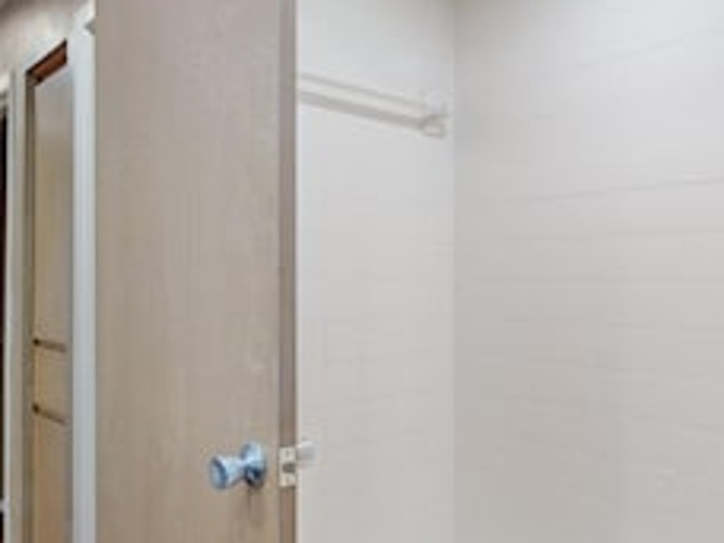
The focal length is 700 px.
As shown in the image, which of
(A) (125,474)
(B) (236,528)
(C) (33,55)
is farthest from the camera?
(C) (33,55)

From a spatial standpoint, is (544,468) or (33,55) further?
(33,55)

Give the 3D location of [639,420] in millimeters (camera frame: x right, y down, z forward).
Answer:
(647, 383, 1881)

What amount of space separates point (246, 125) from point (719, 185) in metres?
1.21

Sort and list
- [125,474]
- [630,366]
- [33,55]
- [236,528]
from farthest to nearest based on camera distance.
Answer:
[33,55], [630,366], [125,474], [236,528]

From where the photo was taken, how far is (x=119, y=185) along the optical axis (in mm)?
1285

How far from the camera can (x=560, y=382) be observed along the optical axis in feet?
6.59

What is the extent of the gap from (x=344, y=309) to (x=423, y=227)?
40cm

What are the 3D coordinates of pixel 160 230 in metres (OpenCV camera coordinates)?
(-0.37, -0.07, 1.19)

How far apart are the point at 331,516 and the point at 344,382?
1.15ft

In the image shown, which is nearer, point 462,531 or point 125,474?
point 125,474

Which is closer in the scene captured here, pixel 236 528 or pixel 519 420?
pixel 236 528

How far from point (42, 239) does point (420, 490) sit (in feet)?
5.52

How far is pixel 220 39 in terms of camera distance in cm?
111

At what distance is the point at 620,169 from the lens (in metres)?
1.95

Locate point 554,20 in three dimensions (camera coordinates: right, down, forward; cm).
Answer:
(47, -65, 209)

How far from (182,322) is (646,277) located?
4.03 ft

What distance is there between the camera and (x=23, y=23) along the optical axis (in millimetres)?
2760

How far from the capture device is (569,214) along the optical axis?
2.03 meters

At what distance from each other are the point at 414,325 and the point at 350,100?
2.16 feet

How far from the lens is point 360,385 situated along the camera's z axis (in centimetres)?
193

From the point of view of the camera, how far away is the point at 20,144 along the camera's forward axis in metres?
2.66

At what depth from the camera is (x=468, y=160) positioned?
222 centimetres
